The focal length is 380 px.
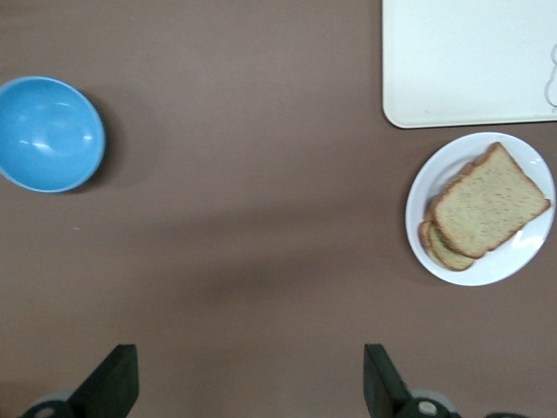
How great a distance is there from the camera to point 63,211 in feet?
1.686

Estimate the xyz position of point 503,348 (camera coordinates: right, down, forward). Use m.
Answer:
(0.366, 0.227, 0.622)

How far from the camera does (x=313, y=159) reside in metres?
0.536

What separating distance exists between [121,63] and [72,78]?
0.212 ft

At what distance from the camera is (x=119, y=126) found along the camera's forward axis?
50.2cm

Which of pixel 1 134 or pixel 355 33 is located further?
pixel 355 33

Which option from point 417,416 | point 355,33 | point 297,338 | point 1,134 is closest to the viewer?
point 417,416

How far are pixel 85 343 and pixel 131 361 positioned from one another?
1.583ft

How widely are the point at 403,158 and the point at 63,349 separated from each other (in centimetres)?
56.0

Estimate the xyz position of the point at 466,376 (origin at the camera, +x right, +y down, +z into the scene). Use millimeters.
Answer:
(307, 274, 624)

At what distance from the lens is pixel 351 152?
540 millimetres

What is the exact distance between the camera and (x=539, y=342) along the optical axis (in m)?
0.629

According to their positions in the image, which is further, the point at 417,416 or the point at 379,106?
the point at 379,106

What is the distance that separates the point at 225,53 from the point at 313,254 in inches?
11.83

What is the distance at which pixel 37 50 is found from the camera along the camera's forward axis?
475 millimetres

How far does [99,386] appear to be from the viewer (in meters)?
0.118

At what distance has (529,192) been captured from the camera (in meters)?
0.514

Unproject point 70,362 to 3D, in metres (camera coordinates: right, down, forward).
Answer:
(-0.302, 0.222, 0.552)

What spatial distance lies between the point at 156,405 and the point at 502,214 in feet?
1.868

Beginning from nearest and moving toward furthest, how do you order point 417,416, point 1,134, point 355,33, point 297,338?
point 417,416
point 1,134
point 355,33
point 297,338

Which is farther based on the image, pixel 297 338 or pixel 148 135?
pixel 297 338

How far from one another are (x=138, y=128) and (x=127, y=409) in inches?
16.87

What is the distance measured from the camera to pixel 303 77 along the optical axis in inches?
20.26
